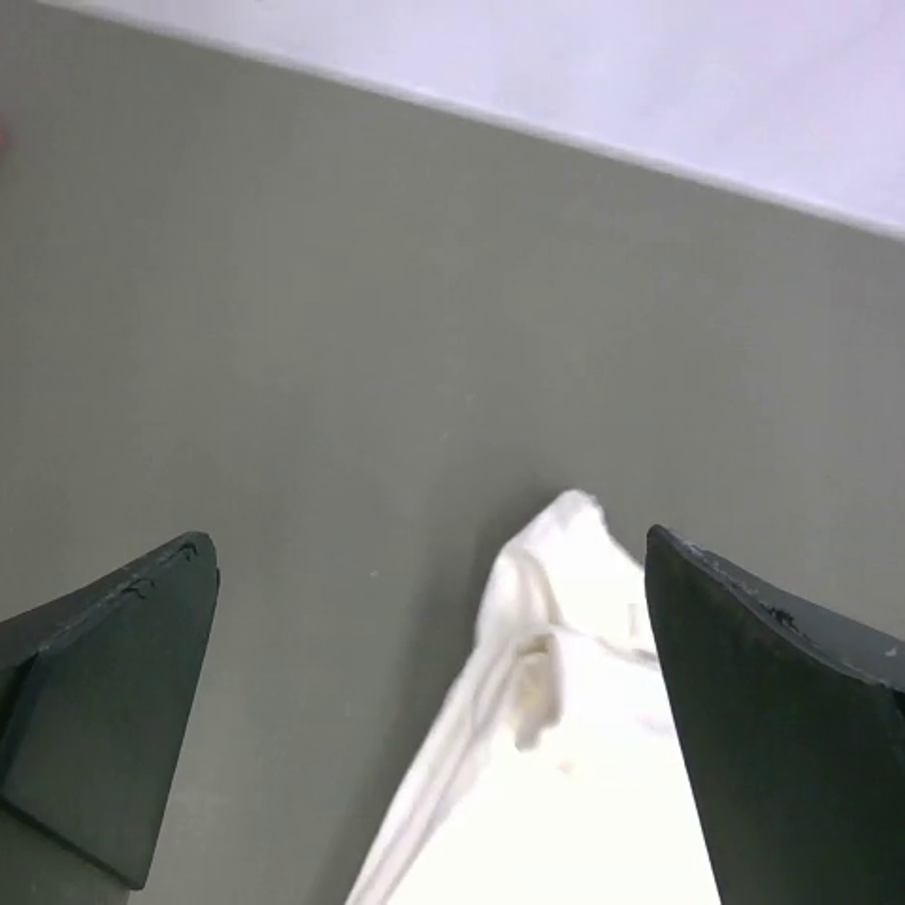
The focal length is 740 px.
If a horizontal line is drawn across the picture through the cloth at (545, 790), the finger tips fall above it.
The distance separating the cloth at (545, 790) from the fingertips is 19.2 cm.
